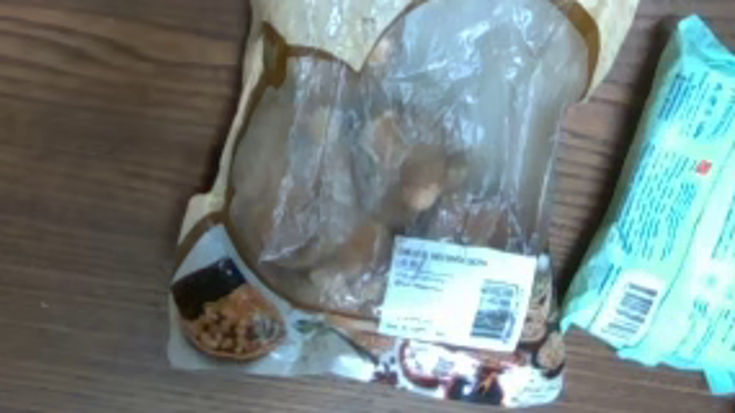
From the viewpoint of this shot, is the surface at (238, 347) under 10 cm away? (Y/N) N
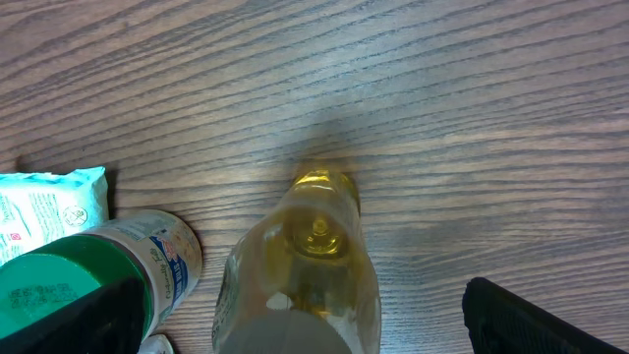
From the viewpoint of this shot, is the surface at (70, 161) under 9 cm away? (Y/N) N
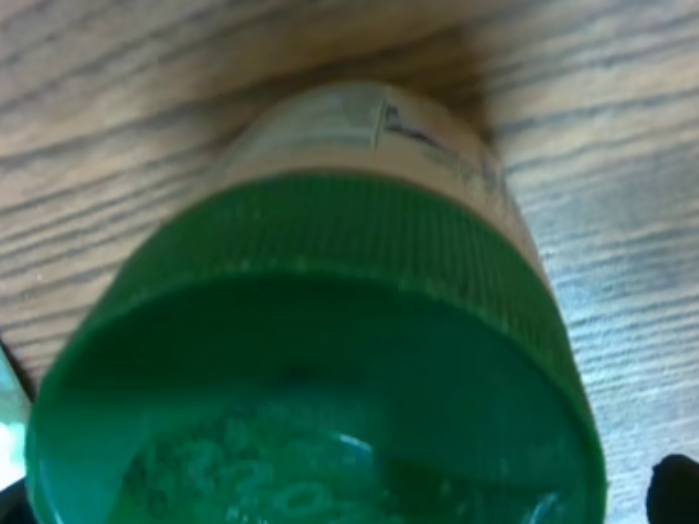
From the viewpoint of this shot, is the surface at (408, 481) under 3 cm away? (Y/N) N
